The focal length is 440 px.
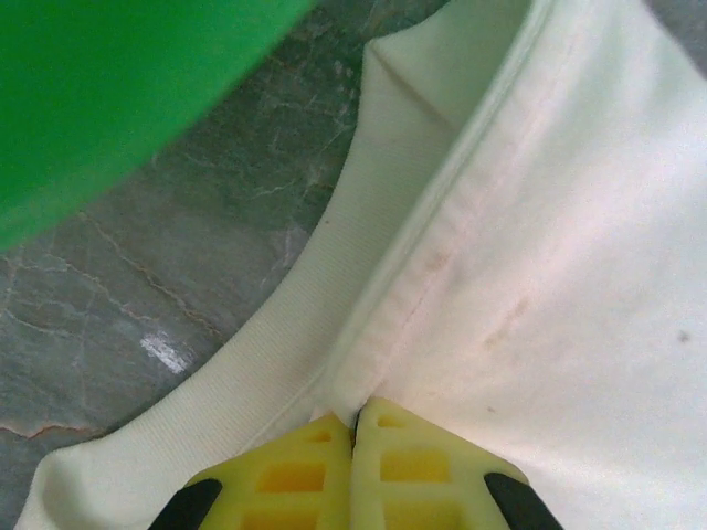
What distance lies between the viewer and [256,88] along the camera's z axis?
0.108 meters

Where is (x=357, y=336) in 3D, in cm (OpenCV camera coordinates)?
(0.2, 1.8, 11.1)

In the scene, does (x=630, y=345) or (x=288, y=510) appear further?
(x=630, y=345)

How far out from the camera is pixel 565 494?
0.386 ft

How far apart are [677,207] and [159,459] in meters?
0.152

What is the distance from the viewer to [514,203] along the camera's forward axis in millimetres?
109

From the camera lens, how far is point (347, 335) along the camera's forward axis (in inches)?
4.42

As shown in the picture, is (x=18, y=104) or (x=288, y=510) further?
(x=18, y=104)

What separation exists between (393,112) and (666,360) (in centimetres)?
9.7

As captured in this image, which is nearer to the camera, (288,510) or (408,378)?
(288,510)

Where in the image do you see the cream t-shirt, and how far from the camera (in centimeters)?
(552, 276), 11.1 centimeters

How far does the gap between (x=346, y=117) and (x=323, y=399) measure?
0.072 metres

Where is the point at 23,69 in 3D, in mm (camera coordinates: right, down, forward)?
(-76, -46, 101)

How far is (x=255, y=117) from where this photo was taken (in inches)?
4.29

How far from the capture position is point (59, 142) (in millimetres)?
106

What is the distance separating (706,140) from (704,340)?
0.166 ft

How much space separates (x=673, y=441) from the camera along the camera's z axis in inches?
4.56

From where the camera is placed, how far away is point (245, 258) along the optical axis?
0.113 meters
